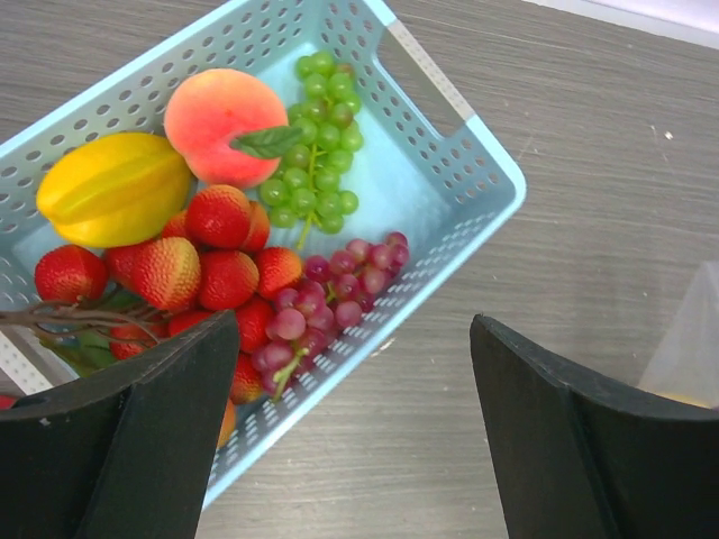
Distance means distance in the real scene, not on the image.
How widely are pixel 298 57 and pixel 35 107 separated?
192mm

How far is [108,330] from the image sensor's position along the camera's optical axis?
0.821 feet

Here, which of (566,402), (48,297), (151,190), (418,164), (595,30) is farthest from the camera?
(595,30)

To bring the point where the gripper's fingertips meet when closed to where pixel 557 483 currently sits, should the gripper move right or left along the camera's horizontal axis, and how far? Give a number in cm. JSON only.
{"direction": "right", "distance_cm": 4.0}

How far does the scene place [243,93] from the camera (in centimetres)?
26.0

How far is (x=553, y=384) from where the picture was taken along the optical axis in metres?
0.087

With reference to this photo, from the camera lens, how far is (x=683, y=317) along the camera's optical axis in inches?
16.16

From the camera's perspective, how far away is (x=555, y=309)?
380 mm

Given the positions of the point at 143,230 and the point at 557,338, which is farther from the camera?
the point at 557,338

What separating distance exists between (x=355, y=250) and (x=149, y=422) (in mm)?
230

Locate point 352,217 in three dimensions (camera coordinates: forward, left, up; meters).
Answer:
(0.346, 0.006, 0.042)

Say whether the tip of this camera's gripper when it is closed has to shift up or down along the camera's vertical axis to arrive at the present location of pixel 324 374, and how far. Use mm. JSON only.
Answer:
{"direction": "down", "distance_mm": 44}

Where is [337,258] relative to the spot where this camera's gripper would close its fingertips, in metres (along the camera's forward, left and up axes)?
(0.151, 0.013, 0.026)

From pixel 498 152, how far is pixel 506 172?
1.4 centimetres

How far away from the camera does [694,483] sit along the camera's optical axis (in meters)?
0.055

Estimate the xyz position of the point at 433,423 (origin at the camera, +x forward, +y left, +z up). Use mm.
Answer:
(345, -57, -120)

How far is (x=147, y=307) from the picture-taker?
254 millimetres

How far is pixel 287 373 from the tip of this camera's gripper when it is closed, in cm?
12.6

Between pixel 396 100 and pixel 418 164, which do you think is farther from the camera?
pixel 418 164

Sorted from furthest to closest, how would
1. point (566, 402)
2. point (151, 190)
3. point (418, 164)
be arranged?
point (418, 164), point (151, 190), point (566, 402)

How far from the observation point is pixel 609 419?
2.65 inches

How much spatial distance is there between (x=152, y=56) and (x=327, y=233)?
0.155 metres

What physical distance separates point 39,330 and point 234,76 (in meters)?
0.174

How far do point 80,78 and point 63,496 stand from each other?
34.2cm

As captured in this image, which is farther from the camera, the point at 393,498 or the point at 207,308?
the point at 393,498

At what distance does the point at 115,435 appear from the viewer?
0.074m

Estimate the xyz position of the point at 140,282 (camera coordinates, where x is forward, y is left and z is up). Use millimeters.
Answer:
(234, 117, -6)
